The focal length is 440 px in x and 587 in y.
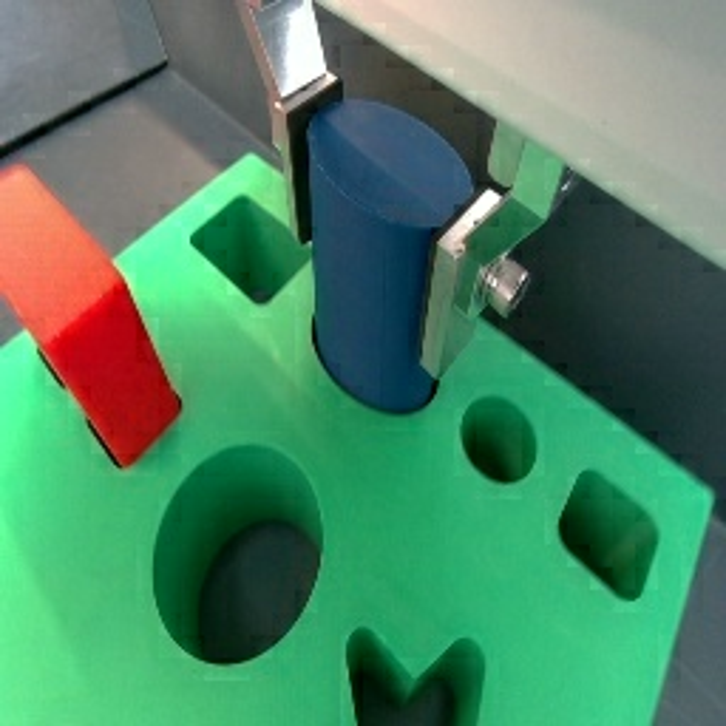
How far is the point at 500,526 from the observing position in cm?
14.1

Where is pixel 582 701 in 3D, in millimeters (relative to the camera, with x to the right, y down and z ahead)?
(62, 69, 119)

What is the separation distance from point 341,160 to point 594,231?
12.5 cm

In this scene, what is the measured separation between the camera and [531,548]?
138 millimetres

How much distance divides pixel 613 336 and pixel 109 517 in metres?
0.21

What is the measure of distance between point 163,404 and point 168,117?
0.836 feet

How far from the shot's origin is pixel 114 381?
131 millimetres

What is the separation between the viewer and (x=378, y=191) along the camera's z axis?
0.12 metres

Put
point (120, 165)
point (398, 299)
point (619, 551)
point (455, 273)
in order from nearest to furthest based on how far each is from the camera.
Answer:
1. point (455, 273)
2. point (398, 299)
3. point (619, 551)
4. point (120, 165)

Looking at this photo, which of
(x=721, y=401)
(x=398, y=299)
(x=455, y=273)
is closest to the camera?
(x=455, y=273)

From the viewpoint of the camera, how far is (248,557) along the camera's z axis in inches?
7.30

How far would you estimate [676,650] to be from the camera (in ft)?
0.56

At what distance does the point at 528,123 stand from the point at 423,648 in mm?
105

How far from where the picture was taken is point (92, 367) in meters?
0.12

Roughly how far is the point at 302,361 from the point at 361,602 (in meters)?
0.07

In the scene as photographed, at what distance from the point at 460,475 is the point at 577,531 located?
58mm

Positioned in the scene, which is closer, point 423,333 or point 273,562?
point 423,333

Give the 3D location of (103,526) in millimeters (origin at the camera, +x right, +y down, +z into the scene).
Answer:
(-81, 39, 141)

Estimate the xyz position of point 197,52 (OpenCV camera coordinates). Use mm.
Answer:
(-124, -183, 344)

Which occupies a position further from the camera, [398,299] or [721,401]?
[721,401]

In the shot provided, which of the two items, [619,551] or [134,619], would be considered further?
[619,551]

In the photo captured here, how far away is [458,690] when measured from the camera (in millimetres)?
149

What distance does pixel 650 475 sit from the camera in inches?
5.87
